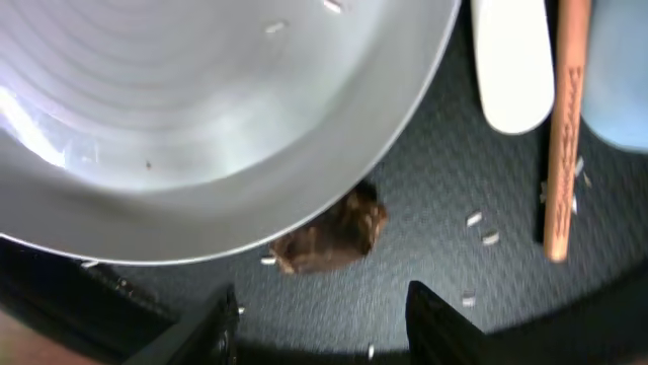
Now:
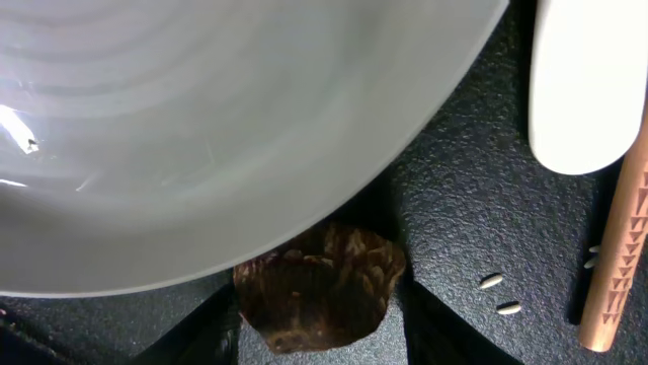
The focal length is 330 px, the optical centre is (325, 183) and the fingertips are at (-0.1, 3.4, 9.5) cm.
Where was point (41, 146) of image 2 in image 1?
[154, 167]
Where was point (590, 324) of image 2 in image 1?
[549, 242]
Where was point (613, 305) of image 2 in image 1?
[560, 222]
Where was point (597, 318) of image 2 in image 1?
[552, 233]
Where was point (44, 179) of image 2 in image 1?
[158, 190]
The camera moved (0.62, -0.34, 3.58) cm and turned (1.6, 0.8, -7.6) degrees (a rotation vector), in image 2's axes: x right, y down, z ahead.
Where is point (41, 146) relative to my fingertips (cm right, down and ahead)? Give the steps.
Match in image 1: (154, 167)
Lens distortion: small
Corrected for the turn = (154, 167) rotated by (-1.6, -0.8, 7.6) degrees = (152, 153)
Disparity in x = 152 - 41 = 111 px
Pixels from centre = 152 - 325 = -173 px
Depth = (focal length * move right - pixels from centre * move ahead) / disparity = (330 * 0.62 - (-173) * 3.58) / 111 = (204.6 - (-619.34)) / 111 = 823.94 / 111 = 7.4 cm
Right of the camera = (x - centre x) * depth / focal length = (41 - 325) * 7.4 / 330 = -6.4 cm
Down from the camera = (y - centre y) * depth / focal length = (146 - 183) * 7.4 / 330 = -0.8 cm
From the fingertips = (right, down, depth) - fingertips = (-6.4, -0.8, 7.4) - (-0.1, 3.4, 9.5) = (-6.3, -4.2, -2.1) cm
Would the fingertips close on that exact spot? no
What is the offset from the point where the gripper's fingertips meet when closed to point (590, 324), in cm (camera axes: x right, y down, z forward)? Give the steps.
Match in image 1: (549, 242)
Lens distortion: small
Corrected for the turn = (549, 242) rotated by (-1.6, -0.8, 7.6) degrees = (533, 280)
Disparity in x = 533 - 590 = -57 px
Pixels from centre = 533 - 325 = 208 px
Depth = (focal length * move right - pixels from centre * move ahead) / disparity = (330 * 0.62 - 208 * 3.58) / (-57) = (204.6 - 744.64) / (-57) = -540.04 / (-57) = 9.5 cm
Right of the camera = (x - centre x) * depth / focal length = (590 - 325) * 9.5 / 330 = 7.6 cm
Down from the camera = (y - centre y) * depth / focal length = (324 - 183) * 9.5 / 330 = 4.1 cm
From the fingertips = (right, down, depth) - fingertips = (7.6, 4.1, 9.5) - (-0.1, 3.4, 9.5) = (7.7, 0.7, 0.0) cm
Would the fingertips close on that exact spot? no
